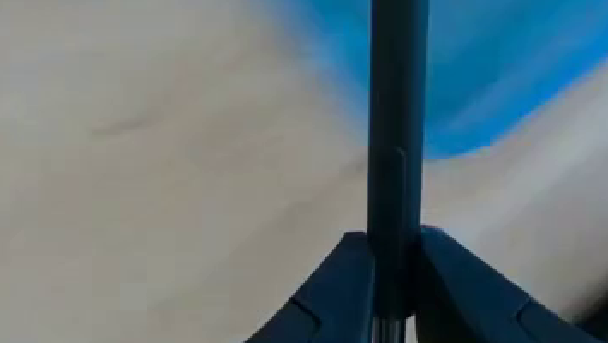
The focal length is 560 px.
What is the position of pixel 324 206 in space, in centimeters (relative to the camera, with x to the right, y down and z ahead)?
(0.7, 1.1, 18.0)

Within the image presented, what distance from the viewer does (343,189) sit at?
181mm

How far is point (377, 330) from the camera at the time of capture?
0.316 feet

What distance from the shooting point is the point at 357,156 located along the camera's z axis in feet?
0.592

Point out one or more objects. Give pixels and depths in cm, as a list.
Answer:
- thin dark pen [396,84]: 8.7 cm

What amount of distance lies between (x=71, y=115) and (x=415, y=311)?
121mm

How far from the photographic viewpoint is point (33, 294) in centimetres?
16.7

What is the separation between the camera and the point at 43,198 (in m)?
0.165

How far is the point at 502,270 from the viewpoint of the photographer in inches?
7.68

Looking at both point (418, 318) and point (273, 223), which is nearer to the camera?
point (418, 318)

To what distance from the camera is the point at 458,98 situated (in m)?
0.184

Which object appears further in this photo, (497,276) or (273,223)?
(273,223)

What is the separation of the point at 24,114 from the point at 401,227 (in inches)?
4.76

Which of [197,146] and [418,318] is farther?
[197,146]

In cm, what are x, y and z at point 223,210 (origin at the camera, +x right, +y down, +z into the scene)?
(-2.5, 1.2, 17.5)

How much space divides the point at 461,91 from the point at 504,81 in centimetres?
1.6

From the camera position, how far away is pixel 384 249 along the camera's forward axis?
0.094 m

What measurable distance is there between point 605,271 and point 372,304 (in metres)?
0.160
